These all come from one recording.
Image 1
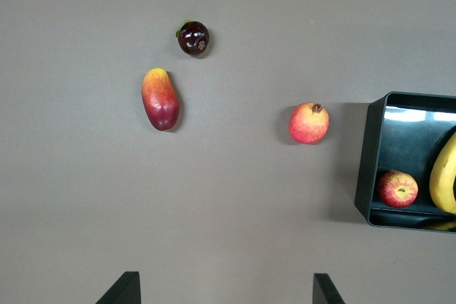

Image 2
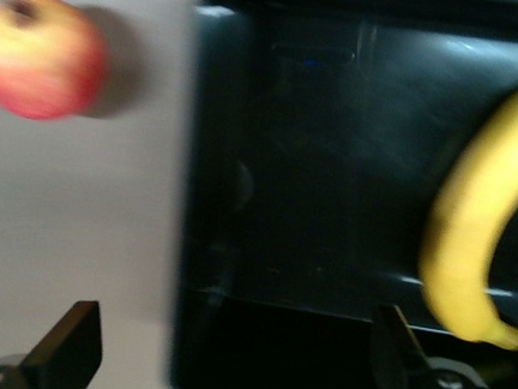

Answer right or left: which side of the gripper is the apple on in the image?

left

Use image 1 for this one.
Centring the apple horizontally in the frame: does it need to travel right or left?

left

